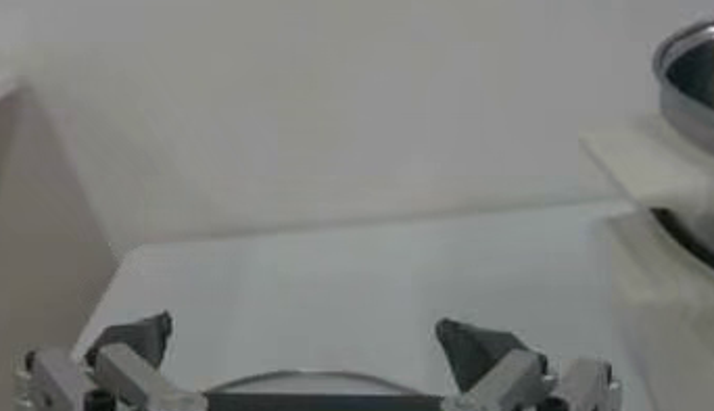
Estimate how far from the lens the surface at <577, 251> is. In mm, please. I'd estimate 617mm.
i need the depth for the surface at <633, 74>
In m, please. It's 0.635m away.
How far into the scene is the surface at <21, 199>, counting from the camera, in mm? 707mm.
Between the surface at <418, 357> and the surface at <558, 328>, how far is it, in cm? Roughly 10.7cm in a straight line.
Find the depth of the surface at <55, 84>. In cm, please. That's 64.9cm.
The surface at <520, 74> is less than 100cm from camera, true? Yes.
